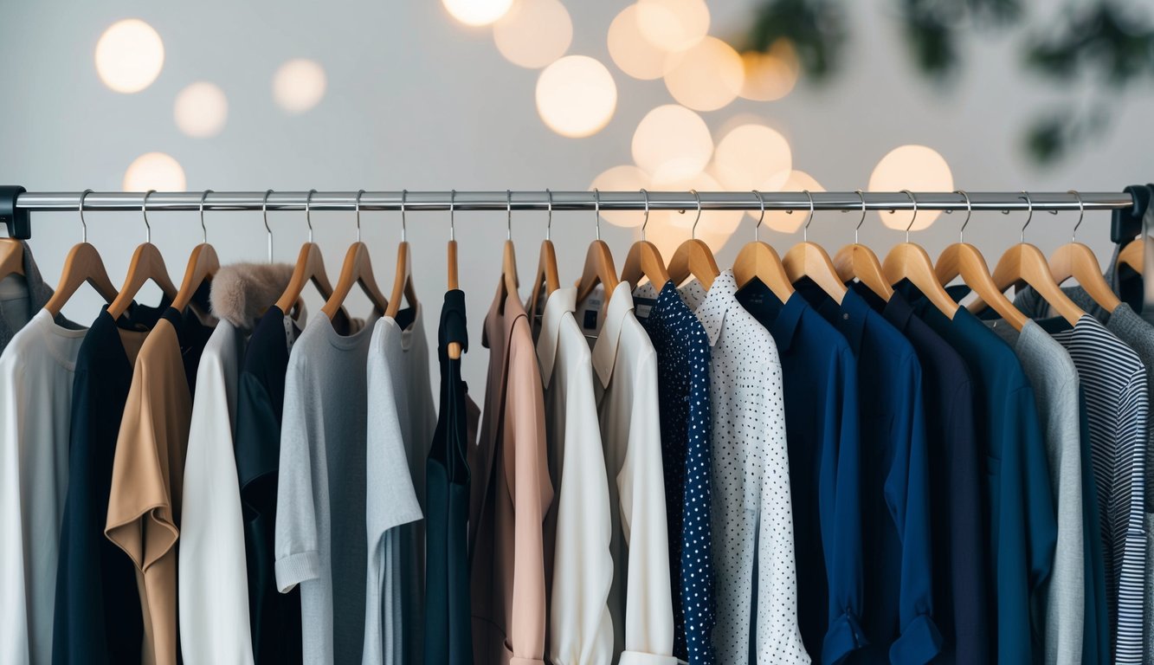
- Compare the depth of the point at (732,15) and the shirt collar seen at (612,332). Which is farther?
- the point at (732,15)
- The point at (255,60) or the wooden hanger seen at (976,274), farther from camera?
- the point at (255,60)
- Is the separation between the point at (873,369) and the camera under 4.2m? Write 1 for yes and 0 for no.
- 1
- What is the depth value of the point at (261,453)?
- 1.71m
